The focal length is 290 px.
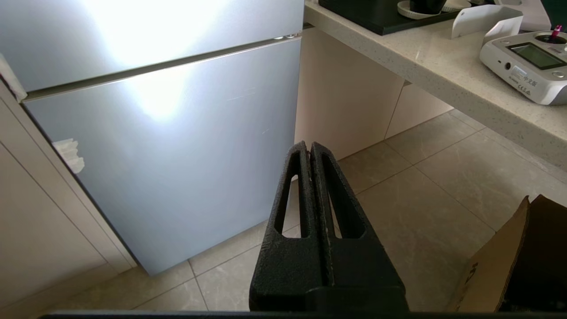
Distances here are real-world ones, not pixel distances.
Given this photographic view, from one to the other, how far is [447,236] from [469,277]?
238mm

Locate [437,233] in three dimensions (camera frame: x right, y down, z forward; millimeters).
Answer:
(669, 319, 1258)

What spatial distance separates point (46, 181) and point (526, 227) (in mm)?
1327

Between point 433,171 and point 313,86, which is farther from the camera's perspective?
point 433,171

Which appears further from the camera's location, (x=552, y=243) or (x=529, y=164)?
(x=529, y=164)

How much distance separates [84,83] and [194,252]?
0.747 m

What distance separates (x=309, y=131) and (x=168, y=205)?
0.590 m

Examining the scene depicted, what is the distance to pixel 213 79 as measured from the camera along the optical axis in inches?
27.70

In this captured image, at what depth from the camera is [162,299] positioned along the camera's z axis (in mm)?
1049

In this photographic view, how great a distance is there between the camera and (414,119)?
156.5 centimetres

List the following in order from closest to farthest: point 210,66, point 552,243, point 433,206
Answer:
point 210,66 → point 552,243 → point 433,206

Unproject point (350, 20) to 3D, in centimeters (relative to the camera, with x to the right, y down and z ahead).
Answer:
(15.8, -33.4, 69.0)

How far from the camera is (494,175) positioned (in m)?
1.487

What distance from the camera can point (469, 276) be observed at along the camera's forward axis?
104.3 cm

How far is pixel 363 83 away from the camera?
1144mm

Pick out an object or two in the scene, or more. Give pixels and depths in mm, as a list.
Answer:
- brown cardboard box (500,270): 821 mm

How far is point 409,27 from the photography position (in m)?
0.662

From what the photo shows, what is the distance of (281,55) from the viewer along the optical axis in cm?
76.3
